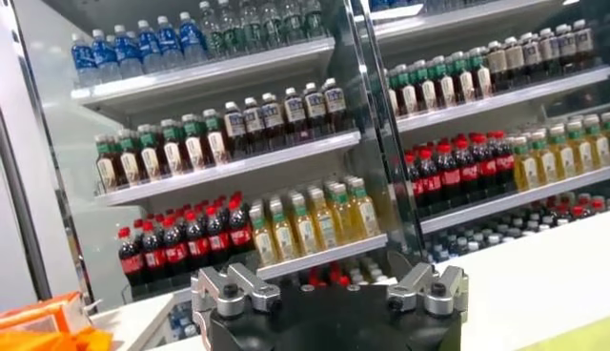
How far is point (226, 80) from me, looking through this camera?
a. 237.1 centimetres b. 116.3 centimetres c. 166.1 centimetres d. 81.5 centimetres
b
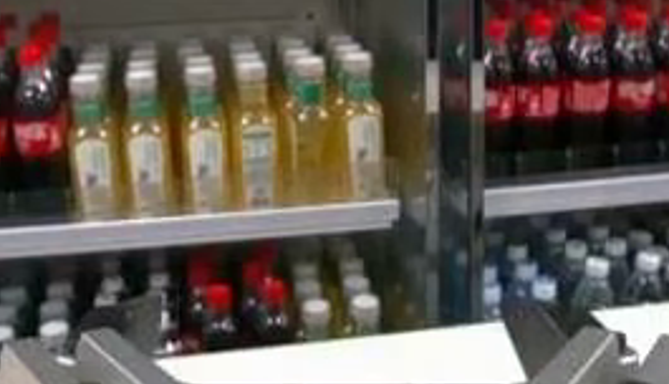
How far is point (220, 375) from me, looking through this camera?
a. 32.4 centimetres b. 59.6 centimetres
b
